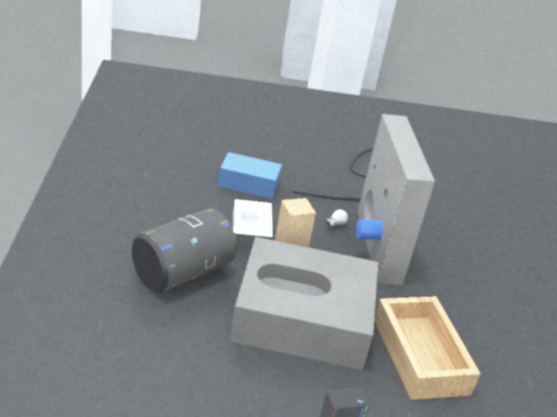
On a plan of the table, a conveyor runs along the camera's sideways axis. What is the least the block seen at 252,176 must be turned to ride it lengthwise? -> 11 deg.
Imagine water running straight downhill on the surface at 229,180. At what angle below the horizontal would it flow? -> 90 deg.
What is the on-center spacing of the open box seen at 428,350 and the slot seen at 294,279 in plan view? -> 0.164 metres.
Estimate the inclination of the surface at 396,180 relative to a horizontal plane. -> 90 deg.
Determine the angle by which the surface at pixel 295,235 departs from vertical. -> 0 deg.
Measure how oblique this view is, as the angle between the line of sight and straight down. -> 56 deg.
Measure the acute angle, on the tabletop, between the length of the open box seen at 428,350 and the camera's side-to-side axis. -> 77 deg.
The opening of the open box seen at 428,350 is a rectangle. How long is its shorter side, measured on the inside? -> 0.057 metres.
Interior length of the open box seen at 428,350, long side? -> 0.111 metres.
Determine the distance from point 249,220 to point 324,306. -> 0.218 metres.
